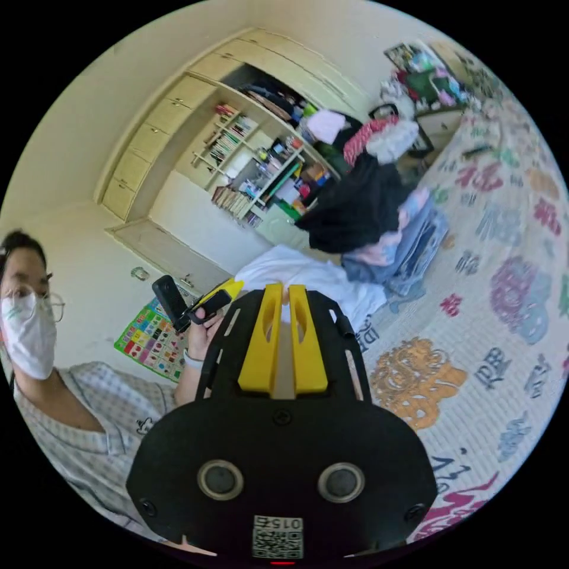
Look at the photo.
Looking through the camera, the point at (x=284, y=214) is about 170 cm away.
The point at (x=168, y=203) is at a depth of 174 cm.
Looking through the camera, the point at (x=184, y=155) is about 146 cm away.
